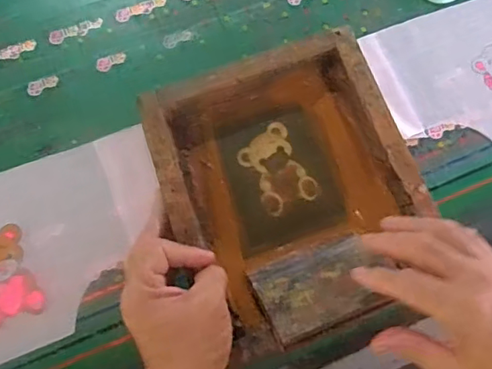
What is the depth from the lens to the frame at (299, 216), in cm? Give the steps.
Opposite edges: (237, 61), (349, 320)
Real size across the line of sight ≈ 27.4 cm
Size in pixels = sqrt((349 - 237)^2 + (320 - 61)^2) = 282 px
Focal length ≈ 530 px
Depth = focal length * real size / size in pixels = 530 * 27.4 / 282 = 51.5 cm
